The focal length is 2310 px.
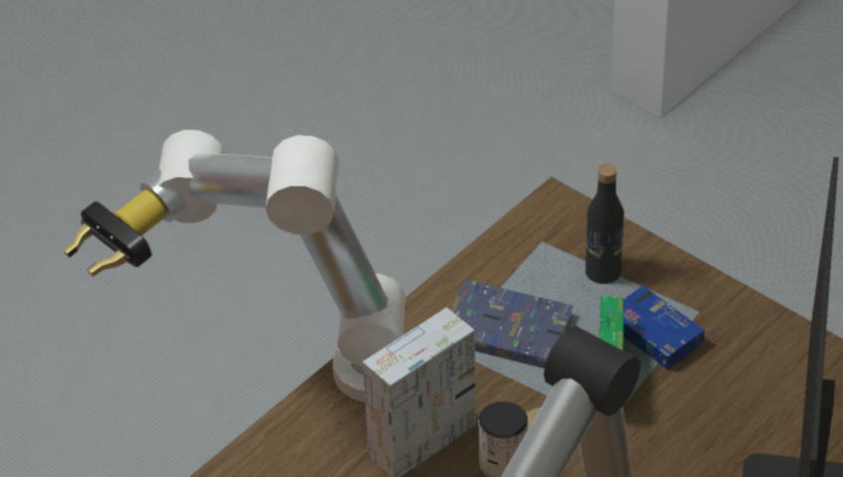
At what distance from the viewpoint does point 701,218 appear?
4889mm

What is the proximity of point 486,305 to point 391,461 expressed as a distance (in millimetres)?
374

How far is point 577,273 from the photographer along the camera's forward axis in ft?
12.648

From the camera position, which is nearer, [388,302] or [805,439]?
[805,439]

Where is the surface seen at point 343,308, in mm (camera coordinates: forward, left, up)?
(3555, 120, -108)

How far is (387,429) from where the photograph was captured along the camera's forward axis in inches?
136.95

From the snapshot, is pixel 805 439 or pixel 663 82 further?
pixel 663 82

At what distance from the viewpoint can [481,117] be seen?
16.850 feet

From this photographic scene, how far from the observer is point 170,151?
3.624 m

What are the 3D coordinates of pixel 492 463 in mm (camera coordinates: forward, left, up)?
(3510, -108, -342)

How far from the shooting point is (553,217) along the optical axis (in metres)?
3.954

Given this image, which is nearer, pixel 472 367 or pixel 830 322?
pixel 472 367

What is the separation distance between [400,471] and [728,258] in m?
1.459

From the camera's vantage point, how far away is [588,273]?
12.601 ft

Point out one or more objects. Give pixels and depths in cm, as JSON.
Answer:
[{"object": "can", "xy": [500, 435], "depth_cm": 346.3}, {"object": "bottle", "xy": [604, 230], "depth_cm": 374.9}]

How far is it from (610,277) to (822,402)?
0.639 metres

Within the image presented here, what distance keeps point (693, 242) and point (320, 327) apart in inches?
31.69

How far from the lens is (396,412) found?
344.5 centimetres
